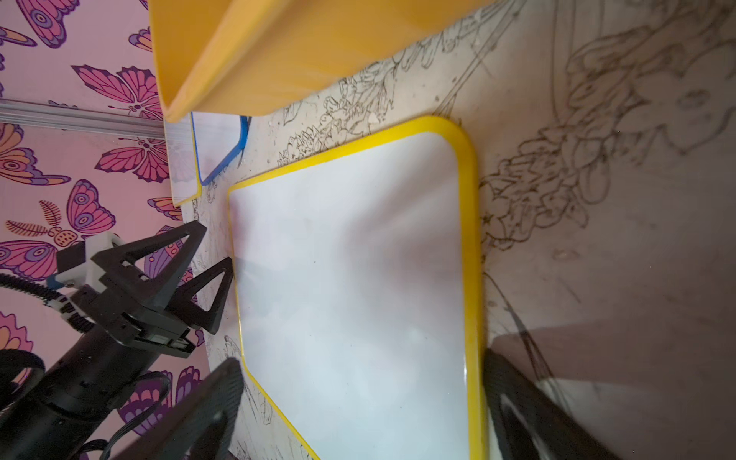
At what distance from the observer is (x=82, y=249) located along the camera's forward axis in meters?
0.251

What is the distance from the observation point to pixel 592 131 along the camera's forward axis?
0.232 ft

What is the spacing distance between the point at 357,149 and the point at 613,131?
0.100 metres

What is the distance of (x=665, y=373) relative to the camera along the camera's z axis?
6.5 cm

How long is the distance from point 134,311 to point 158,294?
18 millimetres

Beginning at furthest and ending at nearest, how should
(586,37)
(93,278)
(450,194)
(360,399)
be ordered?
1. (93,278)
2. (360,399)
3. (450,194)
4. (586,37)

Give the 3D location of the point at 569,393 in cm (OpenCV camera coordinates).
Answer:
(6.4, 4.9, 8.0)

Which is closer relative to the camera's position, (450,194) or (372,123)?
(450,194)

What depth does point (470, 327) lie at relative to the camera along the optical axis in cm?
10.0

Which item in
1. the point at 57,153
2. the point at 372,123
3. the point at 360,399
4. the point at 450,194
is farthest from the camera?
the point at 57,153

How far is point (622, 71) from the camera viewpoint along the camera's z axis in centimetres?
6.6

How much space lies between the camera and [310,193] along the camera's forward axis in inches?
6.89

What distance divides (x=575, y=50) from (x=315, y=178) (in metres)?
0.134

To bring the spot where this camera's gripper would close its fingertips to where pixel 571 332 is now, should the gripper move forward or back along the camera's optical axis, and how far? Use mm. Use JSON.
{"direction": "back", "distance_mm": 17}

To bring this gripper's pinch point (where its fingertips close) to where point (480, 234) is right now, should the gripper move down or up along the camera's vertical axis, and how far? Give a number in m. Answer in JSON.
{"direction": "up", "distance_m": 0.048}

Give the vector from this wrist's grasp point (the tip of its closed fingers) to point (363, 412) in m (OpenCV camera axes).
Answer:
(0.001, 0.051, 0.056)

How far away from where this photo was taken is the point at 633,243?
6.7 cm

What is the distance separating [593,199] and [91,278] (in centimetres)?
31.8

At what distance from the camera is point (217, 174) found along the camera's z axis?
0.354 metres

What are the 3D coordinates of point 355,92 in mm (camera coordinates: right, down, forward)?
(-3, -66, 138)

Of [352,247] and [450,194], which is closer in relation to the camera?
[450,194]

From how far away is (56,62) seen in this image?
49.7cm

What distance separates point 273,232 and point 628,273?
216mm

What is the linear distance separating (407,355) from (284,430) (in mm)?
208

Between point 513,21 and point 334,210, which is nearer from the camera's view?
point 513,21

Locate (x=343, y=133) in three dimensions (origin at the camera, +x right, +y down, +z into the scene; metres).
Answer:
(-0.011, -0.049, 0.148)

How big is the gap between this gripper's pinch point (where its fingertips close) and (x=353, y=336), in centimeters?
5.8
